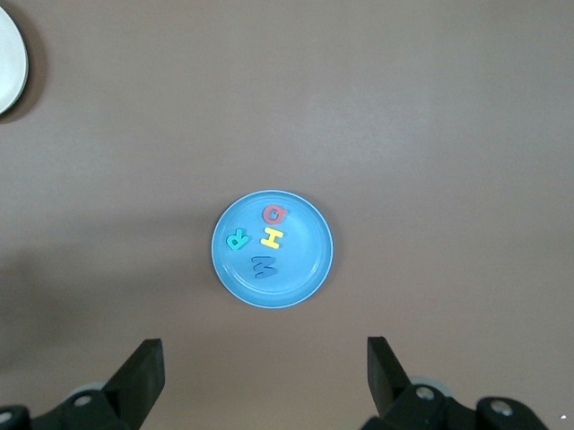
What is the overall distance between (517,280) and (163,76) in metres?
0.683

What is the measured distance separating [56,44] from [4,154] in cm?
20.1

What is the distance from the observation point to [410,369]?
24.21 inches

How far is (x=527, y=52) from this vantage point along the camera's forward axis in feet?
1.775

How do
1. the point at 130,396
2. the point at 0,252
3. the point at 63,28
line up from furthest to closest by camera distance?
the point at 0,252 > the point at 63,28 > the point at 130,396

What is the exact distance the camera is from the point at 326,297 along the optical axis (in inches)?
23.56

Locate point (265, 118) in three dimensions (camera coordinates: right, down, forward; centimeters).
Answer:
(-3.7, -15.8, 56.0)

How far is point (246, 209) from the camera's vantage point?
0.573 m

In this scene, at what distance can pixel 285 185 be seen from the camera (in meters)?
0.573

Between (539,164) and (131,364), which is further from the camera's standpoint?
(539,164)

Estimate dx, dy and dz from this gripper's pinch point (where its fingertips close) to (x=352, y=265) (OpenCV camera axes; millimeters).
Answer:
(119, 24, 426)

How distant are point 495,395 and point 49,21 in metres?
0.983

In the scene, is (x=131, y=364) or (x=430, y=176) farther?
(x=430, y=176)

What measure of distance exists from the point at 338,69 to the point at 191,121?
250 millimetres

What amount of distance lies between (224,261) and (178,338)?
17.0cm

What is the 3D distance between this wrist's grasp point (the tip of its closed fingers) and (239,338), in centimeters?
47.9

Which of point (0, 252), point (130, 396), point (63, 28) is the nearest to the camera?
point (130, 396)

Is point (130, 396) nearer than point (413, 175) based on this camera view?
Yes

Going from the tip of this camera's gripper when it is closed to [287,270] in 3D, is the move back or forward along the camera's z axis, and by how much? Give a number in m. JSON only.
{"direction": "forward", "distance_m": 0.423}

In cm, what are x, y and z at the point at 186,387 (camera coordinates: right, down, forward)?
(-18.5, 31.0, 62.4)

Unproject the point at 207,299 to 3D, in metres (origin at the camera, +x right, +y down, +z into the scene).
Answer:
(-0.141, 0.144, 0.601)

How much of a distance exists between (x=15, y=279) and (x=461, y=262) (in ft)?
2.530

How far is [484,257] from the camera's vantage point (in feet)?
1.923

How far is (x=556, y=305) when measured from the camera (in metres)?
0.596

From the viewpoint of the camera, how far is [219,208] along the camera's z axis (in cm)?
58.0

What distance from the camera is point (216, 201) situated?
1.897 feet

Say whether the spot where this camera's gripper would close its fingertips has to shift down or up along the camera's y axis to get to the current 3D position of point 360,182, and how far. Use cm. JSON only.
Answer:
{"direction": "up", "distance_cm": 11.6}
